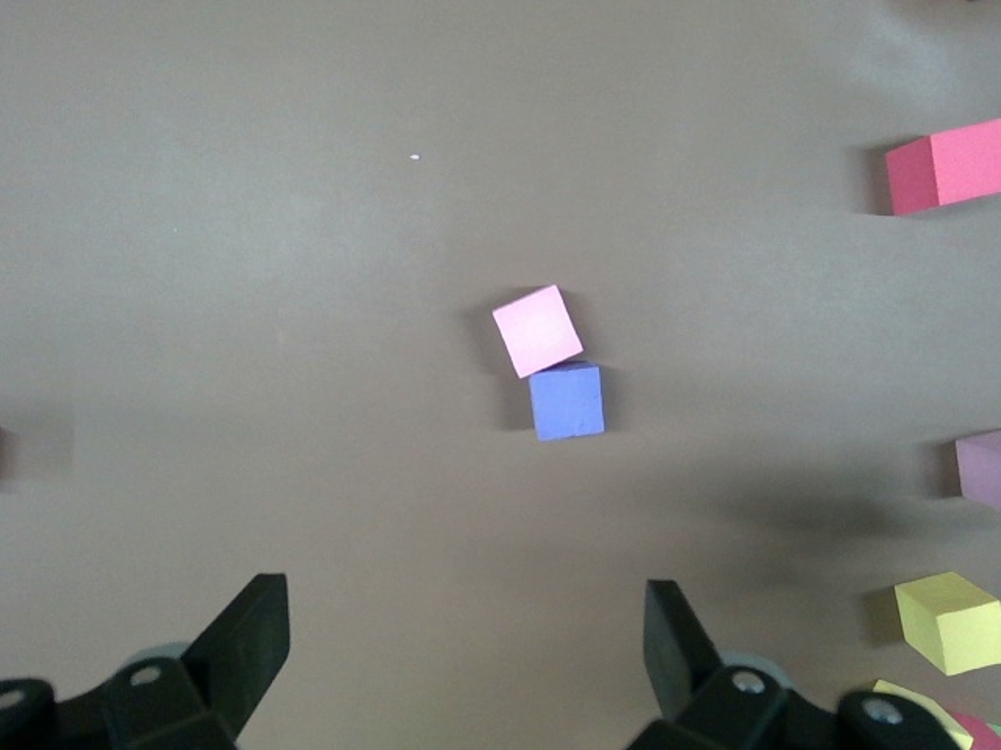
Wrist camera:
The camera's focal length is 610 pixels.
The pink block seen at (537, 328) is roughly 5.7 centimetres across.
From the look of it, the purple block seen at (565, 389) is 52.7 centimetres from the camera.
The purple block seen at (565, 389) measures 6.1 centimetres across.
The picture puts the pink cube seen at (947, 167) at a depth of 50.4 centimetres.
